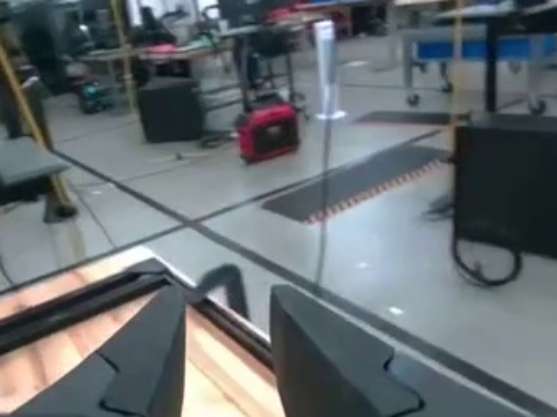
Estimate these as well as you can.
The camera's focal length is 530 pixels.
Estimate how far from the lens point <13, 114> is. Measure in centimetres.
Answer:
129.9 cm.
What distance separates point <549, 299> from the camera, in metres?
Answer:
2.056 m.
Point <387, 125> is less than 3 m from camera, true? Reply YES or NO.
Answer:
NO.
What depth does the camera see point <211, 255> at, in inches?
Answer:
101.3 in.
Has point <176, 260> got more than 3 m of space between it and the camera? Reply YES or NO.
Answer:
NO.
